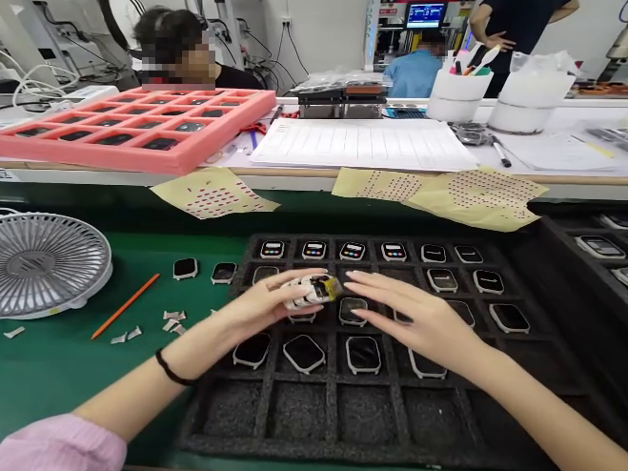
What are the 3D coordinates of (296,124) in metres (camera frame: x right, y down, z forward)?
(-0.031, -0.258, 0.502)

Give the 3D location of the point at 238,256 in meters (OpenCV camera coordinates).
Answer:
(-0.138, 0.048, 0.569)

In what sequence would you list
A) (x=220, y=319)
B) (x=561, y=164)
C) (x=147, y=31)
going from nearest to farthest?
(x=220, y=319) → (x=561, y=164) → (x=147, y=31)

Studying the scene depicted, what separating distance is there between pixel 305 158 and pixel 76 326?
462 mm

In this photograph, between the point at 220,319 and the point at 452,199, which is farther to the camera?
the point at 452,199

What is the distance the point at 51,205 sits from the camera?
1191mm

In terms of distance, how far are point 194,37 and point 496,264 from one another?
1154 millimetres

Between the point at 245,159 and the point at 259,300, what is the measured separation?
23.3 centimetres

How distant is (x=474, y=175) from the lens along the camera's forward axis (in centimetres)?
37.2

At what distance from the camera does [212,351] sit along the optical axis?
1.115ft

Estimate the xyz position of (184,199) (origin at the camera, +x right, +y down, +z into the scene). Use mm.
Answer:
(-197, -73, 456)

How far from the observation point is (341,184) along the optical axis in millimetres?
397

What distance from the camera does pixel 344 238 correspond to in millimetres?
563

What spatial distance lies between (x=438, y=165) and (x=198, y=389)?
0.44 m

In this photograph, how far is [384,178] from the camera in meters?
0.39

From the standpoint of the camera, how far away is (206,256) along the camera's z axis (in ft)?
1.89

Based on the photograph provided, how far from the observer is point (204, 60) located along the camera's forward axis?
3.041ft

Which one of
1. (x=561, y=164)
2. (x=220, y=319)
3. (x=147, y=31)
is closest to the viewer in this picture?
(x=220, y=319)

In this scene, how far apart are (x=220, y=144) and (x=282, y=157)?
0.364 feet

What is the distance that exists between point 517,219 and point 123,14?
207.0 centimetres

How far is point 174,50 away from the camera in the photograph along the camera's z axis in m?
0.77

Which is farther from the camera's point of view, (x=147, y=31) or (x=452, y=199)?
(x=147, y=31)
